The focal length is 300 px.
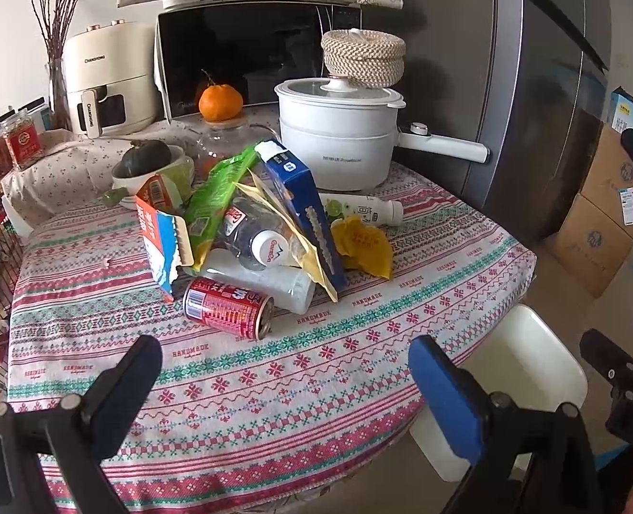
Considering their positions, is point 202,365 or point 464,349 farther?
point 464,349

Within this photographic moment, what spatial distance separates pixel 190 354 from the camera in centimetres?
27.7

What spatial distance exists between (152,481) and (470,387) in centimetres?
25.7

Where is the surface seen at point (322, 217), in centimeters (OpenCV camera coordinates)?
(0.5, -3.4, 25.7)

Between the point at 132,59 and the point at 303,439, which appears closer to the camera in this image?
the point at 303,439

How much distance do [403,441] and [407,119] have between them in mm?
796

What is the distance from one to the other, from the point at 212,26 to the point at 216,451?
0.670 meters

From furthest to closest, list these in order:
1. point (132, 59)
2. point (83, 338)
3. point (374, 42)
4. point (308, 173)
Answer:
point (132, 59) → point (374, 42) → point (83, 338) → point (308, 173)

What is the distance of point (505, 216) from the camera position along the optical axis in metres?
0.668

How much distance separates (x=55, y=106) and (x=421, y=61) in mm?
998

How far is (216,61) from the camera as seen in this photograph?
18.73 inches

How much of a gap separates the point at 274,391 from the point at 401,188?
0.448 m

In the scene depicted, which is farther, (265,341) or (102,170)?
(102,170)

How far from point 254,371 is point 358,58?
0.505 metres

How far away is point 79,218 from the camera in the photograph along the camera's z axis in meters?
0.440

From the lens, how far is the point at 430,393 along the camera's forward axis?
0.094 m

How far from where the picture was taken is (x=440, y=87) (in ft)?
1.938

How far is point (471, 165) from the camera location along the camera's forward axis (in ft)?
1.935

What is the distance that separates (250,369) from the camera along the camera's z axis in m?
0.275

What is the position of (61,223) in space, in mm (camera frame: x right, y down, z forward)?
(-504, -68, 420)

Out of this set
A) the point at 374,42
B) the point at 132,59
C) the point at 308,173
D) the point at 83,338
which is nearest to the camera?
the point at 308,173

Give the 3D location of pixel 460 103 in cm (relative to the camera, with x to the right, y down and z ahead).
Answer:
(34.2, -34.8, 55.6)

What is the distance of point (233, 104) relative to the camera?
462 mm
